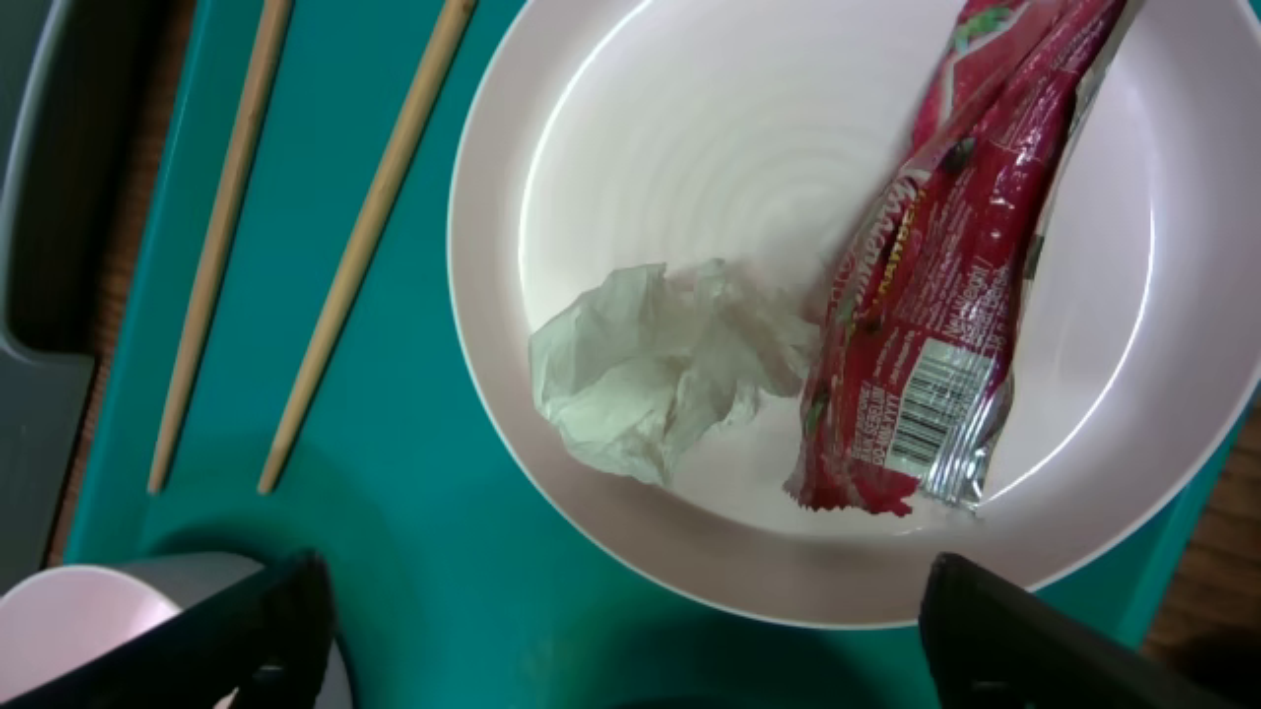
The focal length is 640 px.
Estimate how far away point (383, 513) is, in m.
0.209
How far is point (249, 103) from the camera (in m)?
0.214
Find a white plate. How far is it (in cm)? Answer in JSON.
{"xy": [684, 130], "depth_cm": 17.3}
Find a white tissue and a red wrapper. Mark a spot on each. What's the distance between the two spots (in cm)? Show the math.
White tissue: at (659, 355), depth: about 14.3 cm
Red wrapper: at (909, 386), depth: about 14.8 cm
Gap across the image: about 5.9 cm
Depth gap = 14.8 - 14.3 = 0.5 cm
Total distance = sqrt(gap across the image^2 + depth gap^2) = sqrt(5.9^2 + 0.5^2) = 5.9 cm
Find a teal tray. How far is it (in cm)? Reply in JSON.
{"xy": [497, 619], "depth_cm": 19.8}
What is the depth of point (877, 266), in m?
0.137
